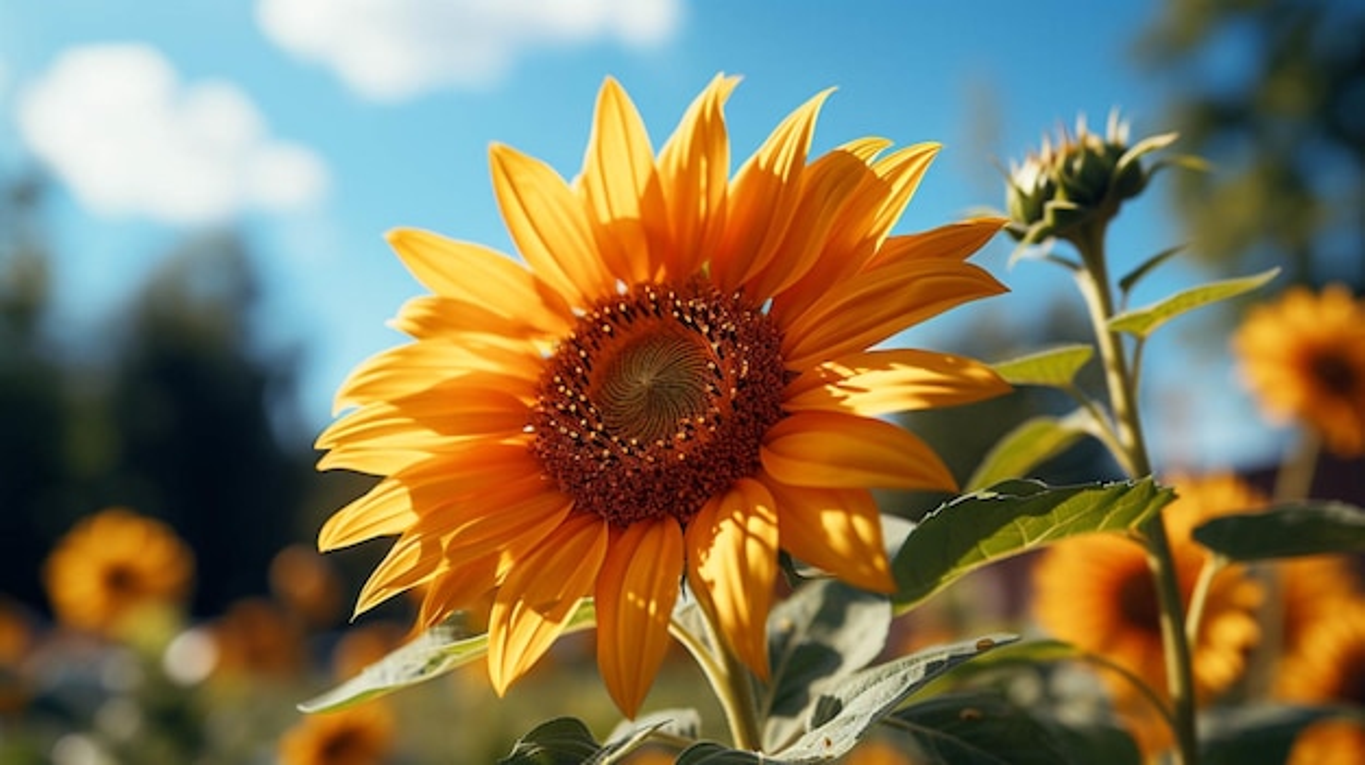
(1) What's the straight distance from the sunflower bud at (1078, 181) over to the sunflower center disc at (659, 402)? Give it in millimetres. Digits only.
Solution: 121
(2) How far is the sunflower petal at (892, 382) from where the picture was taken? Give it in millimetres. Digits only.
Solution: 410
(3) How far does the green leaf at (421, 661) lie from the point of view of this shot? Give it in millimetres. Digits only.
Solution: 449
